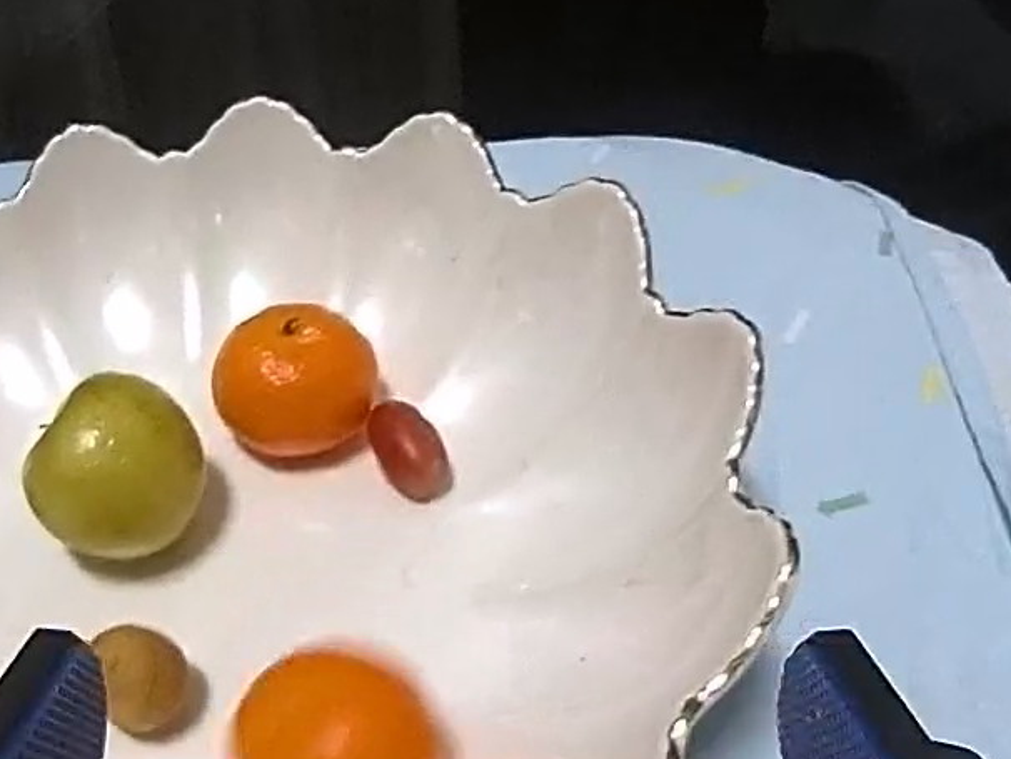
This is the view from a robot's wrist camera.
Q: Would moving the gripper rightward in the image take it from the small red tomato at column 406, row 452 toward the green fruit at column 110, row 466?
A: No
Q: If I'm facing the camera, should I look to my right or left of the green fruit at column 110, row 466 to find the small red tomato at column 406, row 452?
A: Left
Q: If the camera swivels sideways, in which direction, right or left, does the small brown fruit at column 144, row 678 get centred before it is lost?
A: Left
Q: If arms enter from the left and right edges of the photo and the nearer arm always does the grasp, should the left arm take the small brown fruit at column 144, row 678?
A: Yes
